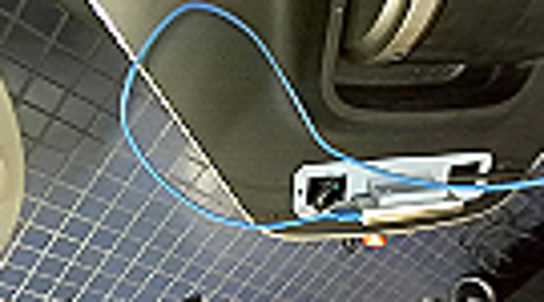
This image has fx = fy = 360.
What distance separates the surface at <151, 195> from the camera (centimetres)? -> Its depth is about 68.4 centimetres.
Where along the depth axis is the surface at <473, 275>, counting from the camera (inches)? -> I'd estimate 43.5 inches.
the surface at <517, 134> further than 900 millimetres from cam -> No
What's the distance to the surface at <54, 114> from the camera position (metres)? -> Close to 0.577 metres.
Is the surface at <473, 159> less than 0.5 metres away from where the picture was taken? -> Yes
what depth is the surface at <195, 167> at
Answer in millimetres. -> Somewhere near 691 millimetres.
